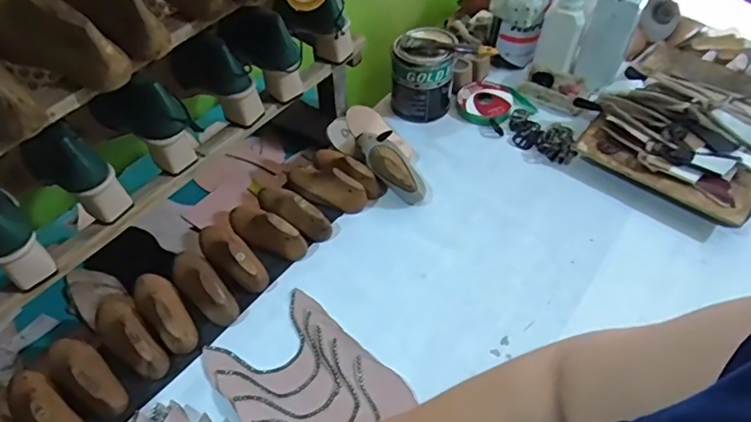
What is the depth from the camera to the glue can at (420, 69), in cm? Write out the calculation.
Edges: (424, 27), (424, 122)
Physical size across the line of sight ≈ 16.5 cm
Apparent size = 122 - 27 = 95 px
Focal length ≈ 530 px
Distance from the camera = focal length × physical size / apparent size = 530 × 16.5 / 95 = 92.1 cm
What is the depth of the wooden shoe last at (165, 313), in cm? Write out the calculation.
Edges: (143, 274), (188, 353)
Physical size across the line of sight ≈ 12.0 cm
Apparent size = √((188 - 143)² + (353 - 274)²) = 91 px
Distance from the camera = focal length × physical size / apparent size = 530 × 12.0 / 91 = 69.9 cm
